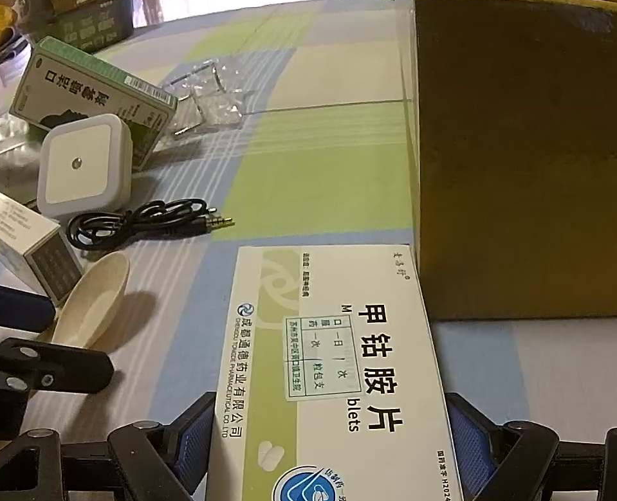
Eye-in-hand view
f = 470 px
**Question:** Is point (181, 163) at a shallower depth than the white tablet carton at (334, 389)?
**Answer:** Nope

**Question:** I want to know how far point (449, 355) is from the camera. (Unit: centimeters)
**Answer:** About 18.1 centimeters from the camera.

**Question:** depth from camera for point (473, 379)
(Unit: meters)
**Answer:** Somewhere near 0.170 meters.

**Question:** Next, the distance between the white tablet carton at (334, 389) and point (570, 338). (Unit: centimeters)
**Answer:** roughly 11.3 centimeters

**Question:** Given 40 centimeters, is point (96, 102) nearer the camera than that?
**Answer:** Yep

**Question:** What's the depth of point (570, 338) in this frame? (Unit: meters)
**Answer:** It's 0.176 meters away.

